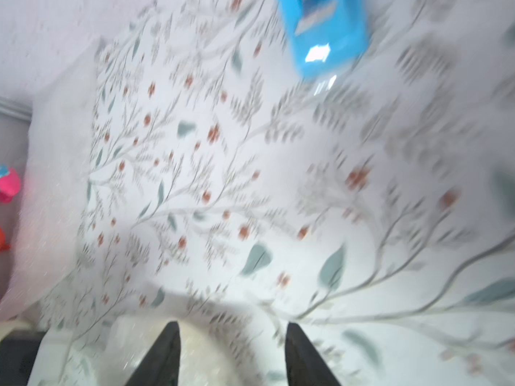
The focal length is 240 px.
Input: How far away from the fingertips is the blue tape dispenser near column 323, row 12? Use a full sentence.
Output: The gap from the gripper tips to the blue tape dispenser is around 178 millimeters.
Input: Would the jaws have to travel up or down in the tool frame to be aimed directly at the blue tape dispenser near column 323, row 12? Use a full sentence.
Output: To aim directly at the blue tape dispenser near column 323, row 12, the end effector must shift, in its own frame, up.
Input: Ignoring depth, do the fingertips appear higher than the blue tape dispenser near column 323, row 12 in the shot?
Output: No.
